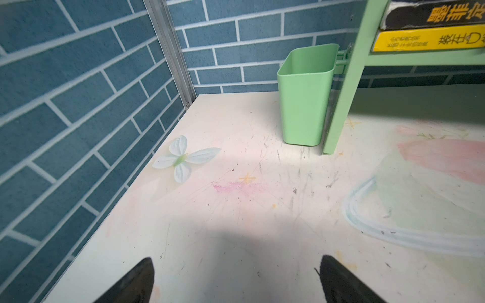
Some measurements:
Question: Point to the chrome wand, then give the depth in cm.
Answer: Not found

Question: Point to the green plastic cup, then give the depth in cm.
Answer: (304, 96), 20 cm

